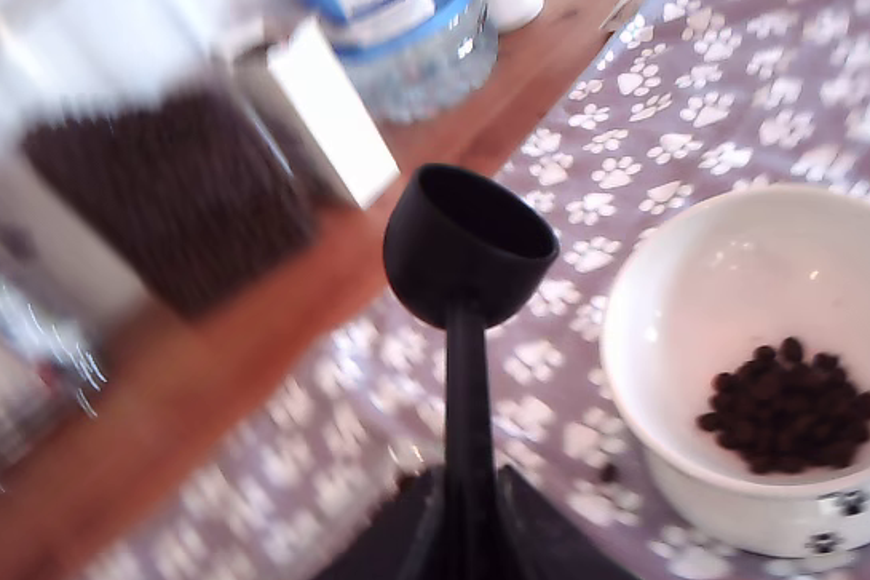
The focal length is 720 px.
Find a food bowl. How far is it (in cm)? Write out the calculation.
Location: (755, 267)
Edge pixels: (773, 186), (773, 555)
Apparent span = 555 - 186 = 369 px
Physical span ~ 15.6 cm
Depth = focal length * physical span / apparent span = 720 * 15.6 / 369 = 30.4 cm
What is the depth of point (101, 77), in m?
0.54
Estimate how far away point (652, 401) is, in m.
0.30
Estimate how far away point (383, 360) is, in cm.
38.0
